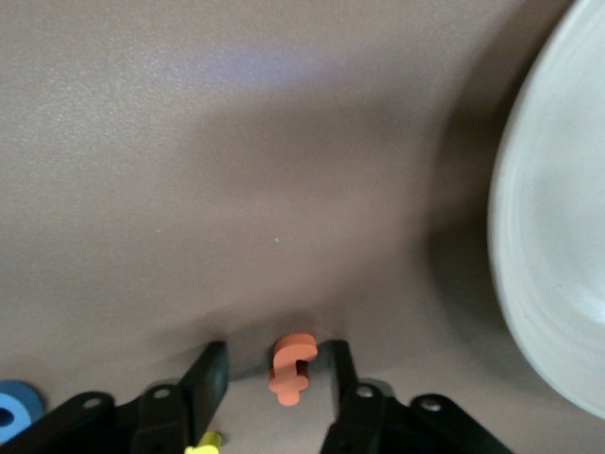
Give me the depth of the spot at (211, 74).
It's about 12.2 cm away.

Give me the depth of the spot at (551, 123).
It's about 12.7 cm away.

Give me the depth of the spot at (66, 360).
It's about 15.1 cm away.

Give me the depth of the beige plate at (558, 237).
It's about 14.0 cm away.

